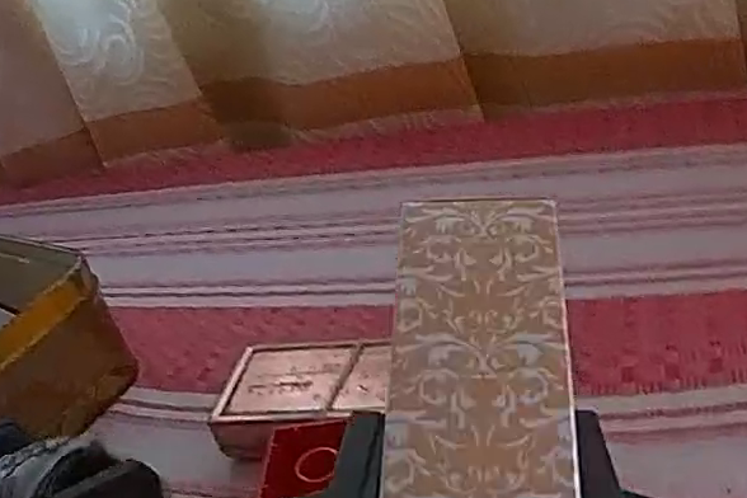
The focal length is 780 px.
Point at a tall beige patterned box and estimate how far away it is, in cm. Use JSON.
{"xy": [477, 376], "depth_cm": 10.5}
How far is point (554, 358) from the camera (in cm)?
10.7
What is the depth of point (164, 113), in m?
0.461
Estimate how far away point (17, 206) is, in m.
0.476
